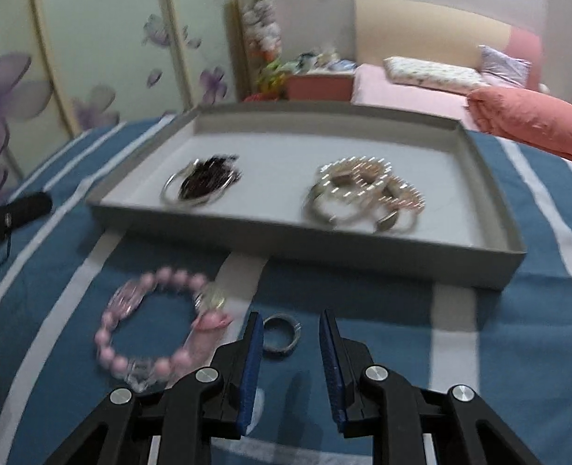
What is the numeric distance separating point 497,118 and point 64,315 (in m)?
1.314

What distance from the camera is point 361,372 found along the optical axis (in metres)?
0.078

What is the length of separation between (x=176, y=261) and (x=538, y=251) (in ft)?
0.902

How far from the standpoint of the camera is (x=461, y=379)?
111 mm

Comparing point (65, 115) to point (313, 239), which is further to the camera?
point (65, 115)

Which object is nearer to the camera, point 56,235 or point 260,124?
point 56,235

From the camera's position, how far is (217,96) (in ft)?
5.795

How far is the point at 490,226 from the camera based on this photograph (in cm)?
17.6

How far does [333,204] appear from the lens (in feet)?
0.696

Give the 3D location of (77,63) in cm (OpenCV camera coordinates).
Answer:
(-78.9, -65.4, 72.9)

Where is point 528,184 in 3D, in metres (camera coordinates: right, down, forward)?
(0.258, -0.056, 0.223)

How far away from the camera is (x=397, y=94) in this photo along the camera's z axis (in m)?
1.300

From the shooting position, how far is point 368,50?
169.4cm

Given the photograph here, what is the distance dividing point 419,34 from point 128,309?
221.7 cm

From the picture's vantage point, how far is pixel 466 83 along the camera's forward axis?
1296mm

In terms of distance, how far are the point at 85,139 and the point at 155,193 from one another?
0.403 metres

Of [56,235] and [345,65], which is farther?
[345,65]
